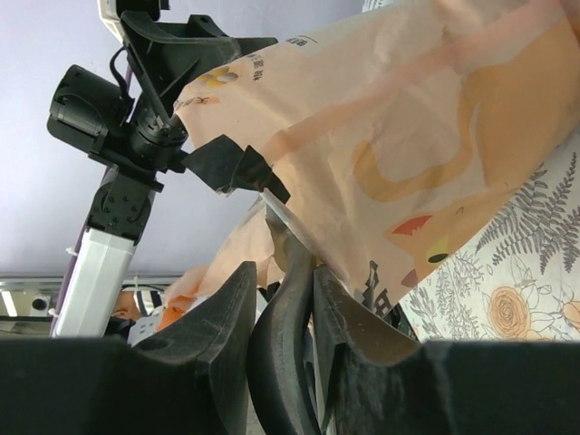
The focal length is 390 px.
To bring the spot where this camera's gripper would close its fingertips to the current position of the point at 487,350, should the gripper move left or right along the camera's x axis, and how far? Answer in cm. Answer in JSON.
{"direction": "right", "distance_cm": 1.9}

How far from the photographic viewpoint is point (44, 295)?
0.83m

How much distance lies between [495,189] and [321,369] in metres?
0.14

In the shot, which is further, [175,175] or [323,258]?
[175,175]

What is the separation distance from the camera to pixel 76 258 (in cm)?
42.4

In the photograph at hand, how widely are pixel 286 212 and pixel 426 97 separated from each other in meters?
0.08

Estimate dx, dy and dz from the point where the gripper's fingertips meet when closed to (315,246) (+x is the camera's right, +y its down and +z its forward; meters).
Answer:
(0.012, -0.009, 0.003)

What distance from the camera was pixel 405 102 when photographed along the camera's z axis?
16.1cm

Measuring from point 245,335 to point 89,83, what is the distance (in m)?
0.34

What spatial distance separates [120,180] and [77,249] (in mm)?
101

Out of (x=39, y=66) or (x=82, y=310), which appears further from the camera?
(x=39, y=66)

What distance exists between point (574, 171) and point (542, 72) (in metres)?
0.08

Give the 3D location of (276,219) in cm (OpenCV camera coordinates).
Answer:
(-0.5, 0.1, 15.9)

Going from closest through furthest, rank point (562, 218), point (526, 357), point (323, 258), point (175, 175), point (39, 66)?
point (526, 357) → point (323, 258) → point (562, 218) → point (39, 66) → point (175, 175)

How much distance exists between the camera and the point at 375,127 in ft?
0.51

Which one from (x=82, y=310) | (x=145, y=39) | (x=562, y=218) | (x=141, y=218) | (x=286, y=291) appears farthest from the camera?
(x=82, y=310)

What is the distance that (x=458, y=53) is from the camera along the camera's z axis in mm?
173

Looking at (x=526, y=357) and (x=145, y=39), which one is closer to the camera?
(x=526, y=357)

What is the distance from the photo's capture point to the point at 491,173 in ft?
0.62

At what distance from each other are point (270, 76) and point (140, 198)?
286 millimetres

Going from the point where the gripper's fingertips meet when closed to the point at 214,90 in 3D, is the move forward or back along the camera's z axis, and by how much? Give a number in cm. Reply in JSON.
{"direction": "forward", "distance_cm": 2.3}

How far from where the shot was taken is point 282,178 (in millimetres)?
153

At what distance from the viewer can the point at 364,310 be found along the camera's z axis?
0.312ft

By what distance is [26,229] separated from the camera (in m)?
0.76

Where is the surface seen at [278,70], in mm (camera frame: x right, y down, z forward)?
(-5, -63, 167)

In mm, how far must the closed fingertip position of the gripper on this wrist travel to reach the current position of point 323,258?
16

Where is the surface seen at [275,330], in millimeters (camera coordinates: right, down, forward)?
(-4, 31, 108)
